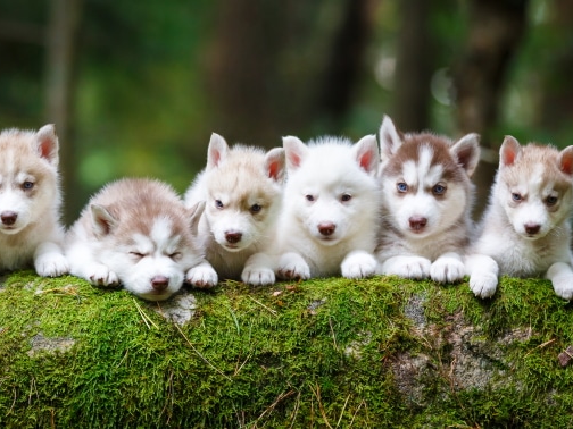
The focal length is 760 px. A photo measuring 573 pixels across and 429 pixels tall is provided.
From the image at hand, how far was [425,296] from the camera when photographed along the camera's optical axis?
4740 mm

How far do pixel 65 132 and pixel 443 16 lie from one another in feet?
23.7

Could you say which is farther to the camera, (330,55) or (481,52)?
(330,55)

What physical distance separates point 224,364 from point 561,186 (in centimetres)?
241

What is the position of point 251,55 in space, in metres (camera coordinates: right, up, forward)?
(-0.60, 2.76, 13.14)

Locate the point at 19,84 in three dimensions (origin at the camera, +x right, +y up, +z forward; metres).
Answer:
(-4.17, 2.04, 11.61)

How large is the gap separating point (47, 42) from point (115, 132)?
4204 millimetres

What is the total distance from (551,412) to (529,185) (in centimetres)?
139

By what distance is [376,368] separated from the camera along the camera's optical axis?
4.47m

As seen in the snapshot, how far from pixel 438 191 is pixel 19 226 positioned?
9.16ft

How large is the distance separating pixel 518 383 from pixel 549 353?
261 mm

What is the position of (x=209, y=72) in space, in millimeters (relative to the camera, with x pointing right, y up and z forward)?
(-1332, 2477, 13160)

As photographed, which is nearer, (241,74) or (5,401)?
(5,401)

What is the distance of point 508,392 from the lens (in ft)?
14.8

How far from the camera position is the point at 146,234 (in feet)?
15.3

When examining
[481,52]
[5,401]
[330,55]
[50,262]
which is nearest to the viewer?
[5,401]

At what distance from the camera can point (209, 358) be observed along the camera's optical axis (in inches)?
171

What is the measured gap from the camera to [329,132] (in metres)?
12.9

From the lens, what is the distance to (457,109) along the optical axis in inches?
343

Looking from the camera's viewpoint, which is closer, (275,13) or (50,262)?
(50,262)

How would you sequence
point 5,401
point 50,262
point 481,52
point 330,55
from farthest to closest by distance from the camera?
point 330,55, point 481,52, point 50,262, point 5,401

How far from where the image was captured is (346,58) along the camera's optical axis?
48.9ft

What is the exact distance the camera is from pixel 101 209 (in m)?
4.69
